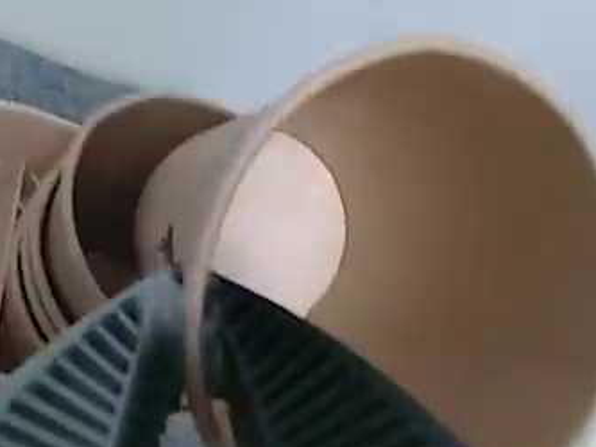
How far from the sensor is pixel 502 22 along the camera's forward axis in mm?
446

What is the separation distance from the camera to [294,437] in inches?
3.79

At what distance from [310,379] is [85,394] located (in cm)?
2.8

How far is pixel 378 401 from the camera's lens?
10.1 cm

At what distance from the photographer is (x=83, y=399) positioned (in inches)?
3.92

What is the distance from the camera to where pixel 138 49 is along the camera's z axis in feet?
1.426

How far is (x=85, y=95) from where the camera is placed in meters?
0.433

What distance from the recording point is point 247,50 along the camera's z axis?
445 millimetres

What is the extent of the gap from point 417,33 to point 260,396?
374 millimetres

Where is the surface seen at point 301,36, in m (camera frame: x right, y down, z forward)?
(0.002, -0.103, 0.440)

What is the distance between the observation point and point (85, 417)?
96 mm

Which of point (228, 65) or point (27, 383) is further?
point (228, 65)

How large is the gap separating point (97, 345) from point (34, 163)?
0.140 m

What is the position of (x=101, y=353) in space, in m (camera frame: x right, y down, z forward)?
(-0.026, 0.017, 0.109)

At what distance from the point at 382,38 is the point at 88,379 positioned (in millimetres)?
375

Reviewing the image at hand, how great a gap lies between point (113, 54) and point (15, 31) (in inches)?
2.10

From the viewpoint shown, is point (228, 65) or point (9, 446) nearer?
point (9, 446)

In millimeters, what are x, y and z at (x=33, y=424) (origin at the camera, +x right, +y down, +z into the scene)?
(-31, 23, 94)

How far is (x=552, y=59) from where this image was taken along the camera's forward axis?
1.578 ft

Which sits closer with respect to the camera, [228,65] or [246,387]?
[246,387]
